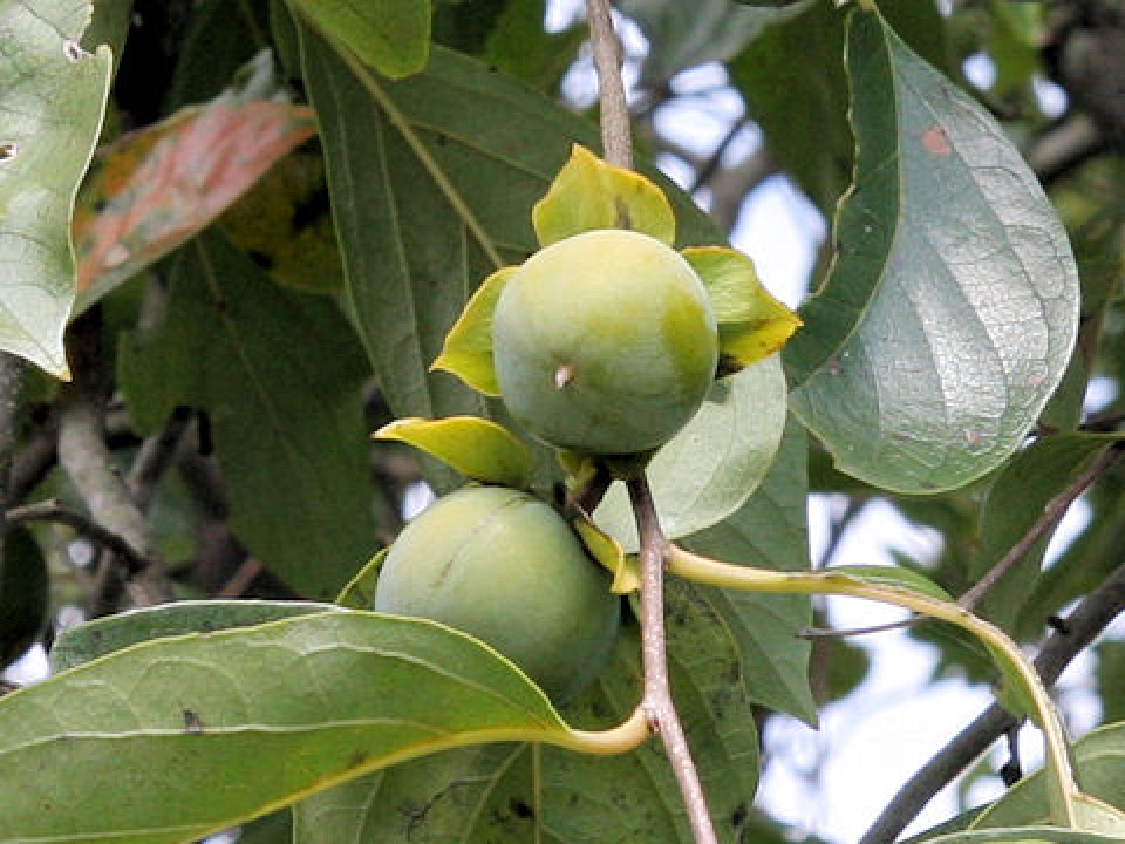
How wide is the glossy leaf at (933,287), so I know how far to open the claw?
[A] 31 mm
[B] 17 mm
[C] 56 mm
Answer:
C
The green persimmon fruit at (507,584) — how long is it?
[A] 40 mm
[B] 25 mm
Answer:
A
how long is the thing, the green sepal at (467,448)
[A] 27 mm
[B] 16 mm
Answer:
A
